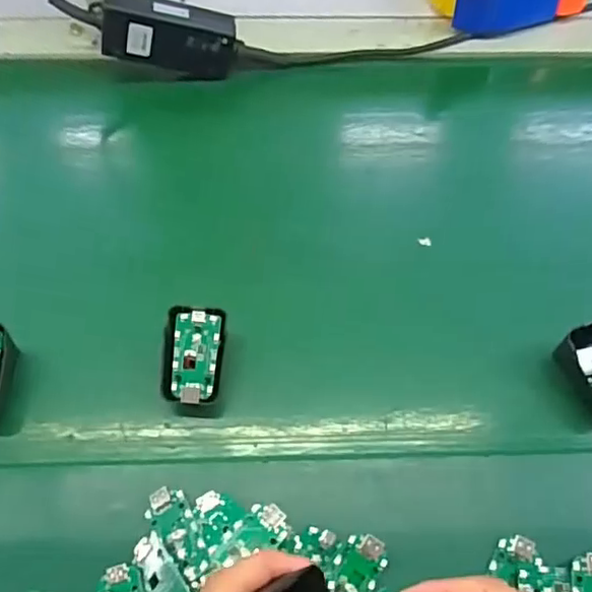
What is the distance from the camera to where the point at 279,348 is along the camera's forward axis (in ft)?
2.573

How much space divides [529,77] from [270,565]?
25.45 inches

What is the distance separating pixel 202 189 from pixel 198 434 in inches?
15.01

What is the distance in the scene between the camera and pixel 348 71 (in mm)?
671

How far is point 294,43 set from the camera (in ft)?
2.100

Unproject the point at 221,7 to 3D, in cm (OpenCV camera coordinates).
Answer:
(-7.8, -30.4, 67.2)

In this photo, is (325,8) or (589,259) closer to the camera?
(325,8)

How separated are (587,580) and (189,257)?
21.87 inches

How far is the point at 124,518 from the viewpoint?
0.394 m

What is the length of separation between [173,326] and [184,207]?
1.112 feet

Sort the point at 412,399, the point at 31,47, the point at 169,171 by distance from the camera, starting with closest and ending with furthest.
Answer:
the point at 31,47
the point at 169,171
the point at 412,399

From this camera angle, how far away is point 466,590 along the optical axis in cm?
25.0

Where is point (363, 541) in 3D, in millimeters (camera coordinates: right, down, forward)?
(43, 157, 380)

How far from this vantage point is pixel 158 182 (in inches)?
28.68

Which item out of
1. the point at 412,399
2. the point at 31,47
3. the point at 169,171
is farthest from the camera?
the point at 412,399

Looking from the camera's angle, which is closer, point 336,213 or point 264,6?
point 264,6

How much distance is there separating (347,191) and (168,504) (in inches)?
18.43

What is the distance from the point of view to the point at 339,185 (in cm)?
74.6

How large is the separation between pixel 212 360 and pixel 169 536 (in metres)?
0.121

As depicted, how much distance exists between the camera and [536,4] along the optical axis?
61.5 centimetres

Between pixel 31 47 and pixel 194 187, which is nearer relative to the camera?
pixel 31 47

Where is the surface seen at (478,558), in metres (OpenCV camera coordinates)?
(0.118, 0.170, 0.382)

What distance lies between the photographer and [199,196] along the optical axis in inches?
29.29
